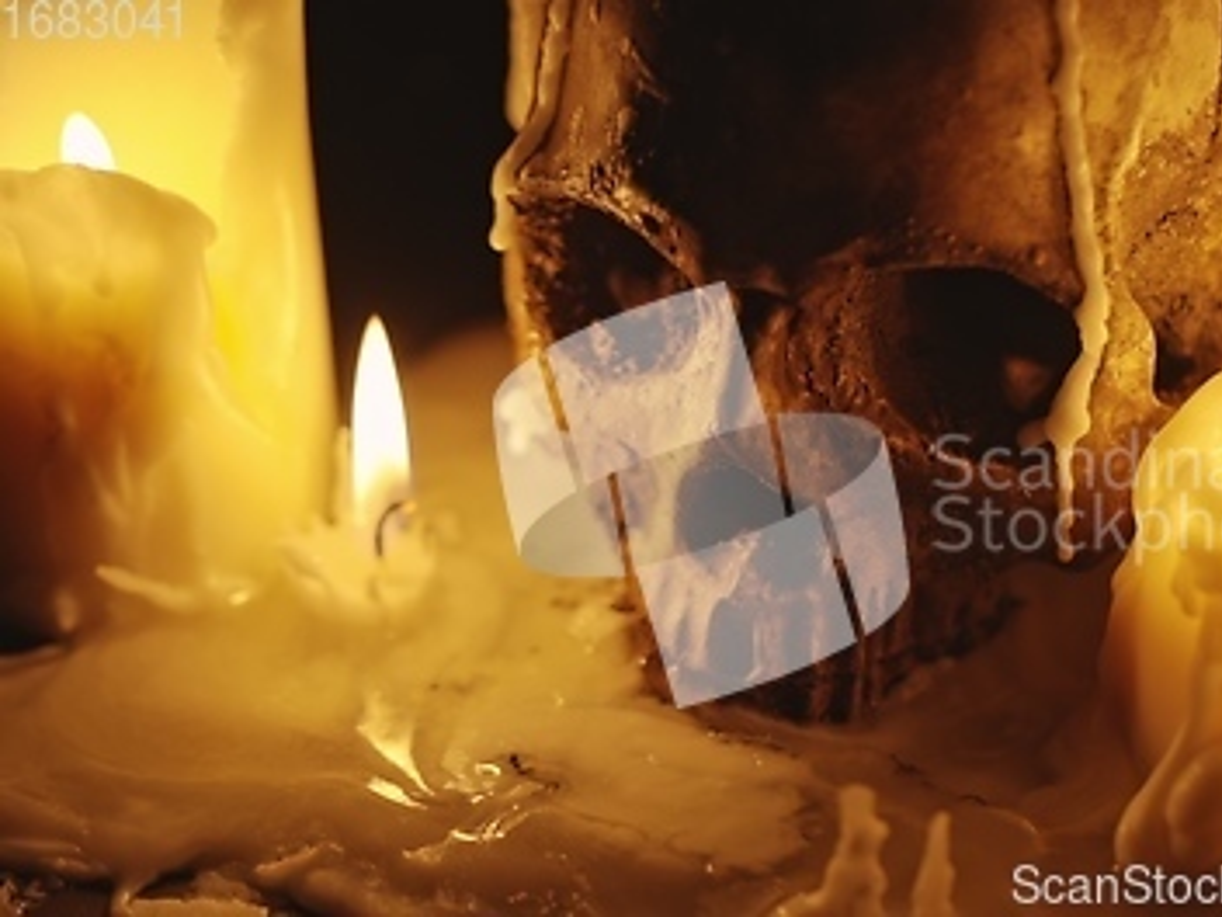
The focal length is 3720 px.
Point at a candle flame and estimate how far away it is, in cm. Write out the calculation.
Position in the image: (376, 432)
Edge pixels: (373, 536), (376, 317)
Apparent span = sqrt((376 - 373)^2 + (536 - 317)^2) = 219 px
True span: about 3.5 cm
Depth = focal length * true span / apparent span = 3720 * 3.5 / 219 = 59.5 cm
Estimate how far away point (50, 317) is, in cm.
57.7
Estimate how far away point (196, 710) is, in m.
0.573
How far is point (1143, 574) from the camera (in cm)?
54.5
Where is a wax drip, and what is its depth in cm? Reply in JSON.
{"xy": [1209, 755], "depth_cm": 51.9}
